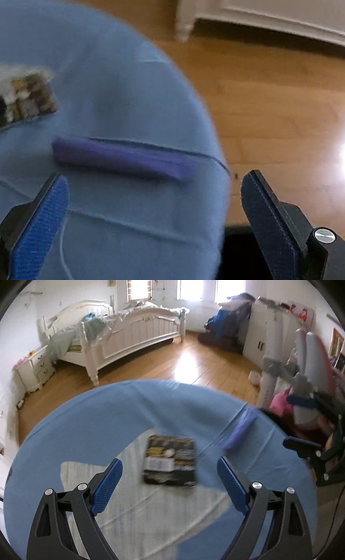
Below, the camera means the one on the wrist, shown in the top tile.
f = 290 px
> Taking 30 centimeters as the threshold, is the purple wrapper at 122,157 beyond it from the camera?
No.
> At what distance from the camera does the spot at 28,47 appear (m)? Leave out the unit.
0.270
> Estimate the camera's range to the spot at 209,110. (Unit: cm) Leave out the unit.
115.6
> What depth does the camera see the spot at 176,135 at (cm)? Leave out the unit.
21.1
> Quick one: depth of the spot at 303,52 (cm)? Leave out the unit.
171.8
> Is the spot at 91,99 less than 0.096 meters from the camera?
No.
